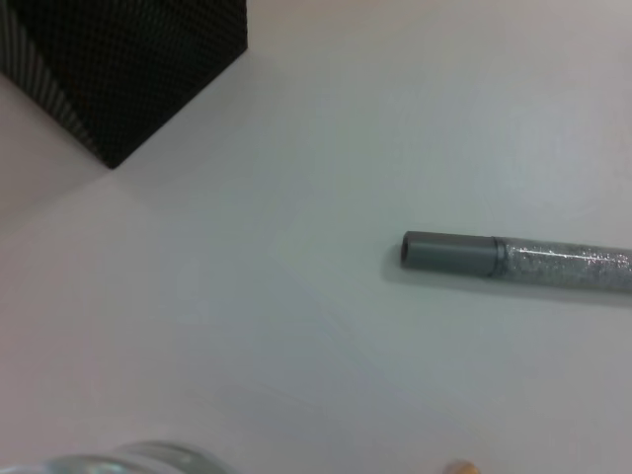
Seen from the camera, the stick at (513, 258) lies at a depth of 20.0 centimeters.
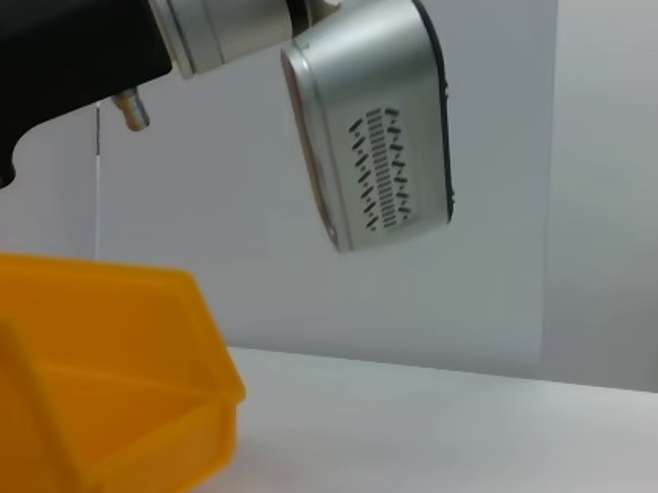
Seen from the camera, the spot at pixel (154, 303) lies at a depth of 50.6 centimeters.
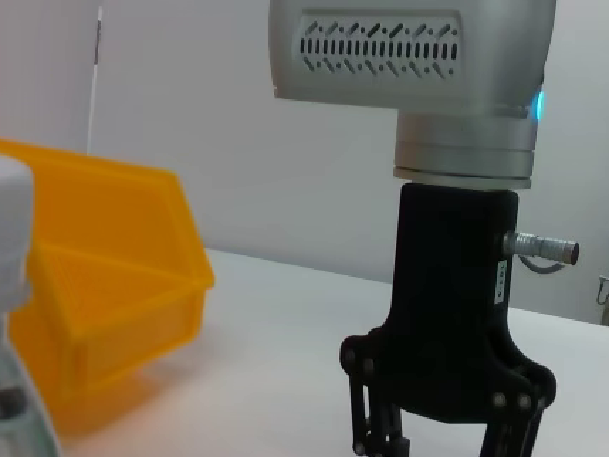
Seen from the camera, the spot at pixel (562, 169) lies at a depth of 245.2 centimeters.
